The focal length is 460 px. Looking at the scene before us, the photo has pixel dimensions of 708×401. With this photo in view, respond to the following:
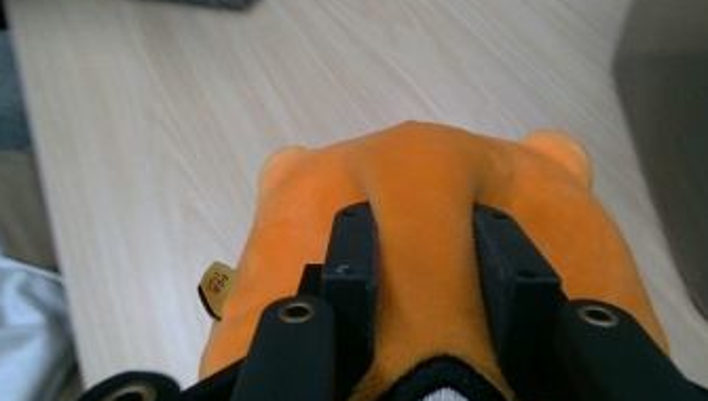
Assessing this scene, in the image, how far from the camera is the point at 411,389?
71 millimetres

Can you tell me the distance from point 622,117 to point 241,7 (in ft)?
0.916

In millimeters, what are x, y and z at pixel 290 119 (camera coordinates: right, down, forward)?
(-39, -51, 290)

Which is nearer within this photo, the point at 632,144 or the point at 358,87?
the point at 632,144

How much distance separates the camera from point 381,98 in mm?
294

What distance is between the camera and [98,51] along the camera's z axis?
1.118 ft

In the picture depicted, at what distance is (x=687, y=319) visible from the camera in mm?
201

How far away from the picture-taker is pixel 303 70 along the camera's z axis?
1.028ft

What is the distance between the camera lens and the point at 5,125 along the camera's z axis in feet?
4.144

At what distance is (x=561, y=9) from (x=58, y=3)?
1.287 feet

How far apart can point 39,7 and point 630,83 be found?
438mm

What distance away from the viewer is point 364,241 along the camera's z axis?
8.3cm

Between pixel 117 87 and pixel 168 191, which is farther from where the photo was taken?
pixel 117 87

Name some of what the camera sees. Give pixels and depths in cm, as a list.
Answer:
- plush (423, 226): 8.9 cm

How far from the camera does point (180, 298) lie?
0.228 metres

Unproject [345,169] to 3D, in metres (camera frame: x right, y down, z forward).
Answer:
(-0.002, -0.008, 0.124)

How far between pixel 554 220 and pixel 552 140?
4.9cm

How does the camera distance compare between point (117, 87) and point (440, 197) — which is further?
point (117, 87)
